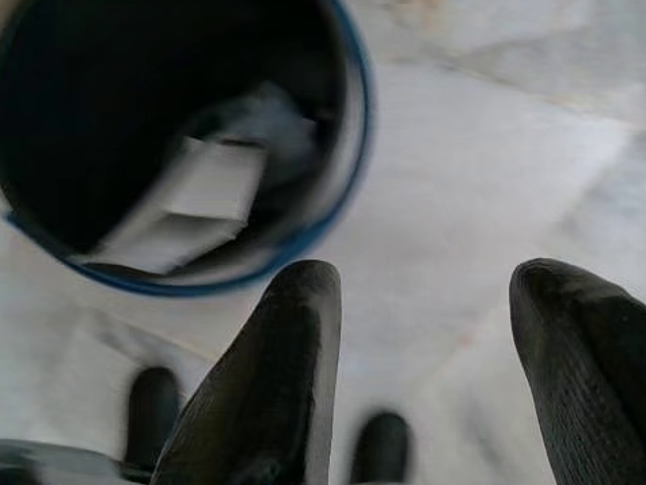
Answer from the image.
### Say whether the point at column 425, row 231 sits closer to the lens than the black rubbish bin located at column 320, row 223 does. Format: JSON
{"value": false}

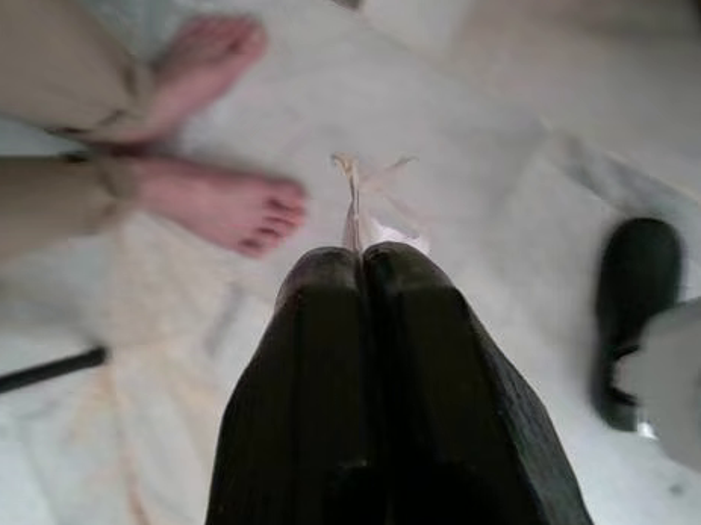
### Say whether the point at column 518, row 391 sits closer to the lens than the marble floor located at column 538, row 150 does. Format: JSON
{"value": true}

